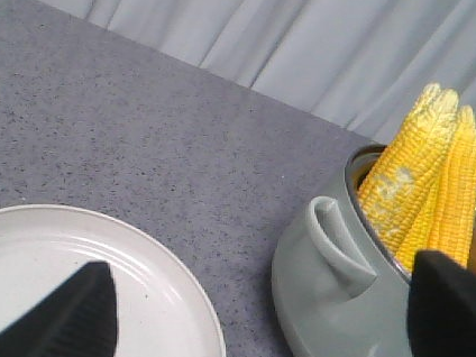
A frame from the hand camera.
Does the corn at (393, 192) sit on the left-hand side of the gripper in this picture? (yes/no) no
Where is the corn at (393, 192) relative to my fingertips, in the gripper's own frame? right 10.3 cm, down 11.3 cm, forward 27.9 cm
